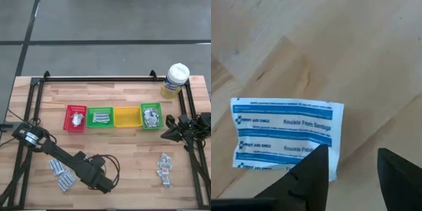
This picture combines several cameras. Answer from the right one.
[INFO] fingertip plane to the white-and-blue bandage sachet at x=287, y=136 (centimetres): 4.0
